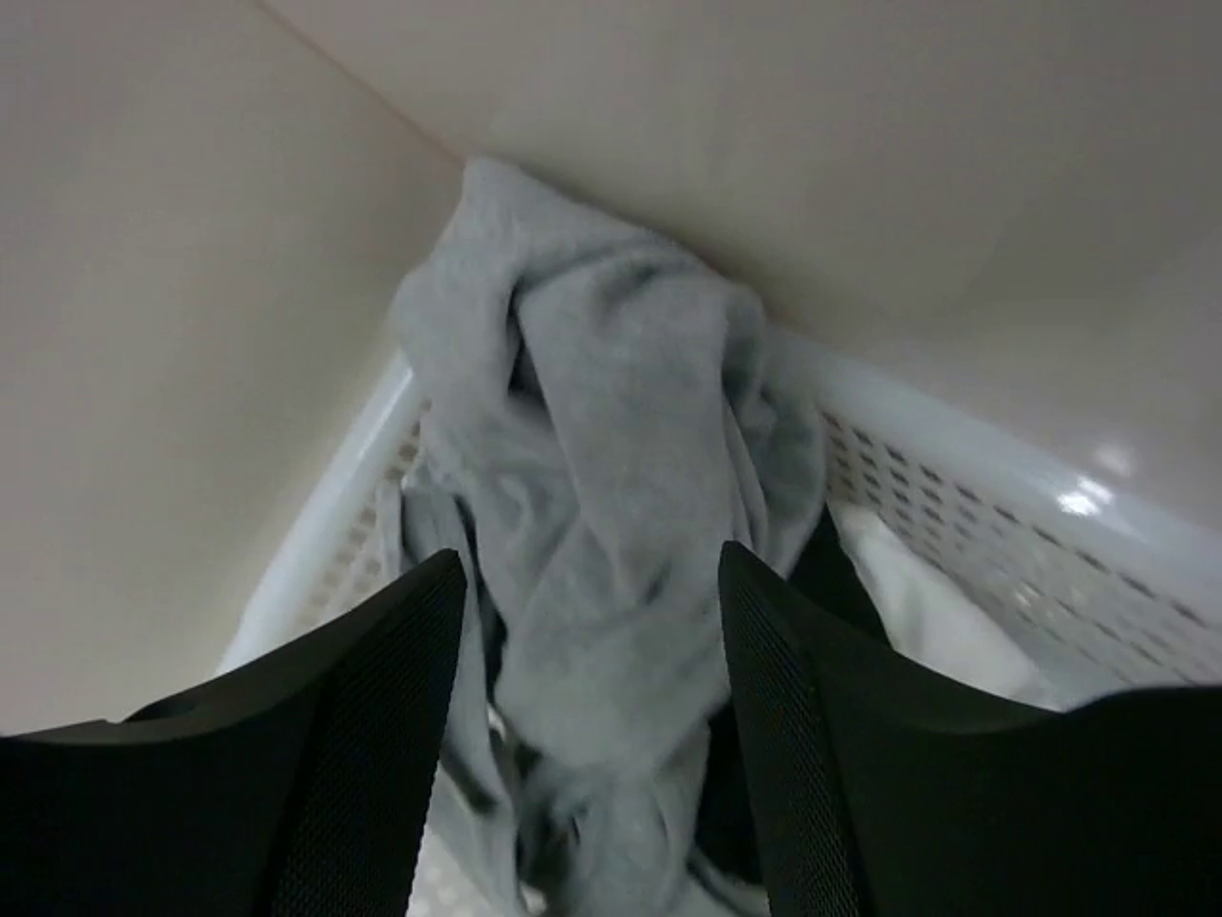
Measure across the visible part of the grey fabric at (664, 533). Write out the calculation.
True size ≈ 13.1 cm
Edge pixels: (403, 546), (811, 526)
Apparent size = sqrt((811 - 403)^2 + (546 - 526)^2) = 408 px
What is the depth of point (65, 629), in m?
0.249
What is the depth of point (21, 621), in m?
0.237
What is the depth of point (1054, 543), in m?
0.179
